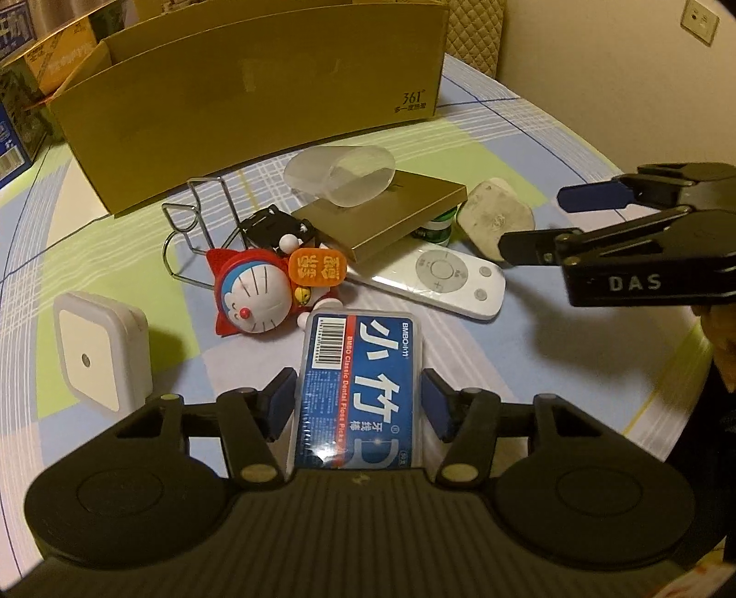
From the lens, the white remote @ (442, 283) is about 193 mm away.
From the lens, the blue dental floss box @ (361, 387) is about 143 mm away.
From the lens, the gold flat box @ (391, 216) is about 191 mm away.
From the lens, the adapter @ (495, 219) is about 202 mm away.
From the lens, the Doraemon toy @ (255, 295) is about 160 mm away.
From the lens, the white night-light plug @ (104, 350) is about 131 mm away.
